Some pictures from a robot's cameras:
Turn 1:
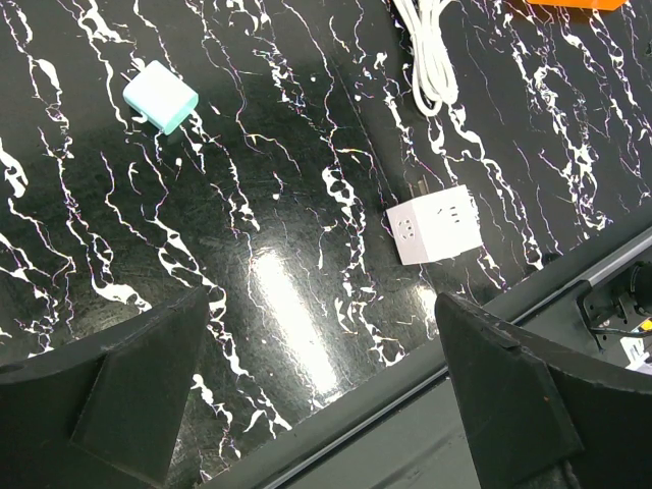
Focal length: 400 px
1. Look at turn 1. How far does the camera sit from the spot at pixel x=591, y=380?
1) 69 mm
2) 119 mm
1
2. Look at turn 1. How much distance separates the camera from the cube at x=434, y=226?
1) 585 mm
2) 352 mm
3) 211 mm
2
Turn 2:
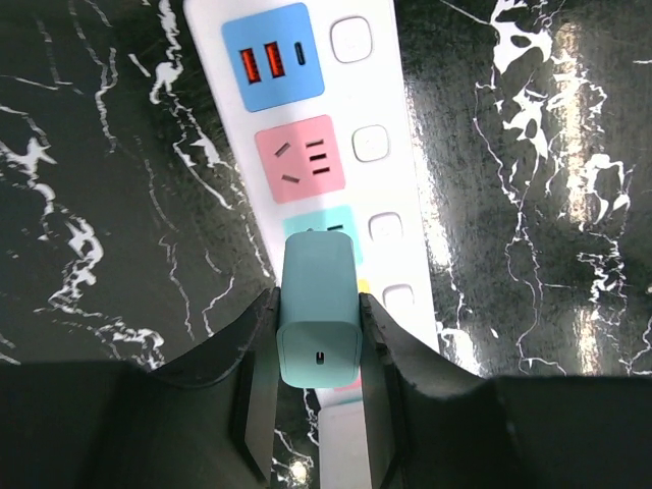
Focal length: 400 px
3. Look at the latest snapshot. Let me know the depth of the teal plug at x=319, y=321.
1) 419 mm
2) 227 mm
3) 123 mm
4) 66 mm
3
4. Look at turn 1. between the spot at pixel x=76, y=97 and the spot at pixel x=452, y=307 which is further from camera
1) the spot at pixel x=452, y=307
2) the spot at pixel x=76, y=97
2
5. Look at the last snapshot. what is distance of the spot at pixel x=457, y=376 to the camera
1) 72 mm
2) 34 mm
1
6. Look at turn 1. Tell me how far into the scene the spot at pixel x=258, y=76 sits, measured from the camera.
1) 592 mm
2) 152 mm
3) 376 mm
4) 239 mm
3
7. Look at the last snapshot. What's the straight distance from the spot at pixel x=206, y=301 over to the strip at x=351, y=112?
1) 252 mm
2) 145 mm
2
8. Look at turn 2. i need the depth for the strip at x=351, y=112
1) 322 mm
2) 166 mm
2
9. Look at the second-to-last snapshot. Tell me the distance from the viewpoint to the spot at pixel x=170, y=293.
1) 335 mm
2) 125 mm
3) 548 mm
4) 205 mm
1
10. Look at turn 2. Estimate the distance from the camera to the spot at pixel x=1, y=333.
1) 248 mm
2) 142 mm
1
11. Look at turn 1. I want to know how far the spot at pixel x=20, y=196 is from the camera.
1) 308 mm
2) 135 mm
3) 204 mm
1
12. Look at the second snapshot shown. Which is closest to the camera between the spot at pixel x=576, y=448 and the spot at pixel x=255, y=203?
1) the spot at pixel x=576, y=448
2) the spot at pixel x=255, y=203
1
